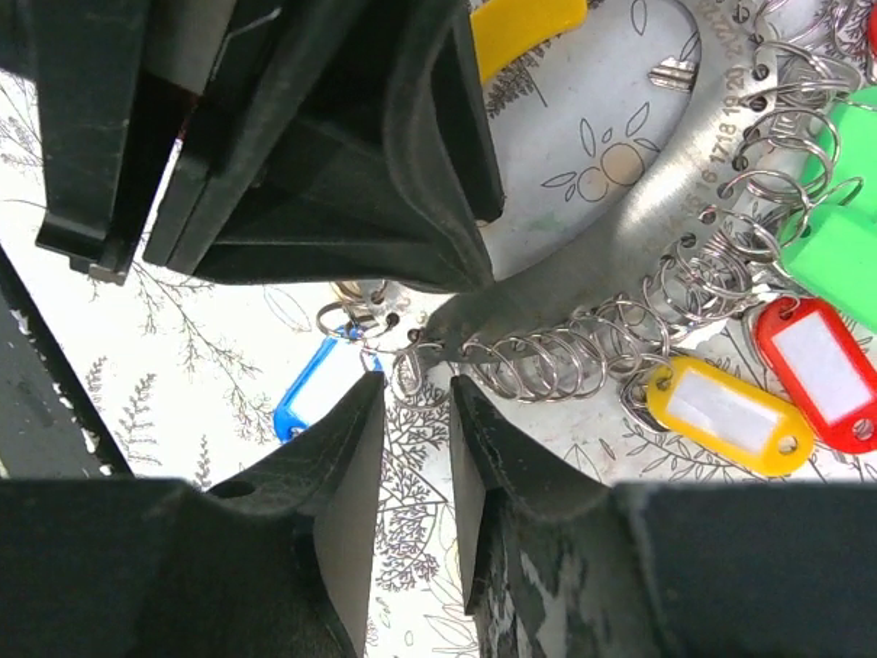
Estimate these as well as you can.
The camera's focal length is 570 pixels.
<question>I need to line up with the yellow key @ (x=737, y=419). How far sideways?</question>
<answer>9 centimetres right.</answer>
<question>How far in front of the tool tip does the red tag @ (x=821, y=364) sit along the tool axis, ignoring sideways offset?</question>
<answer>1 centimetre.</answer>
<question>What lateral offset do the fingertips have to make up to be aligned with the green key @ (x=829, y=258)?</question>
<answer>11 centimetres right.</answer>
<question>Along the gripper's pointing direction, would the green key @ (x=829, y=258) lie beyond a 1.3 centimetres advance? (yes/no)</question>
<answer>Yes.</answer>
<question>Is the red tag @ (x=821, y=364) sitting left or right of the fingertips?</question>
<answer>Right.</answer>
